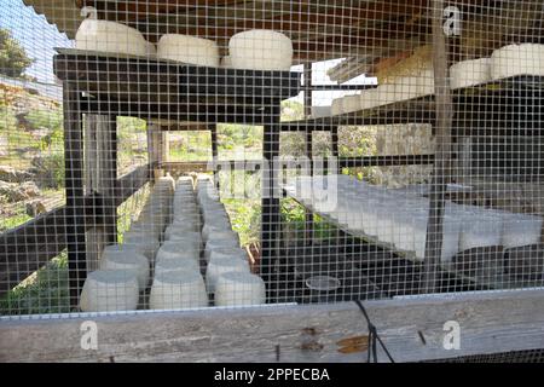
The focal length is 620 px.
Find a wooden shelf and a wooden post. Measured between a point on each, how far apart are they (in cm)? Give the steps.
Wooden shelf: pixel (173, 87), depth ≈ 191.8 cm
Wooden post: pixel (75, 191), depth ≈ 196.4 cm
Difference across the image ≈ 45.5 cm
Depth difference = 196.4 − 191.8 = 4.6 cm
Total distance = √(difference across the image² + depth difference²) = √(45.5² + 4.6²) = 45.7 cm
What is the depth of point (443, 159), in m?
1.77
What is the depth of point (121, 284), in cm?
176.2
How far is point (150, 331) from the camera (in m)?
1.61
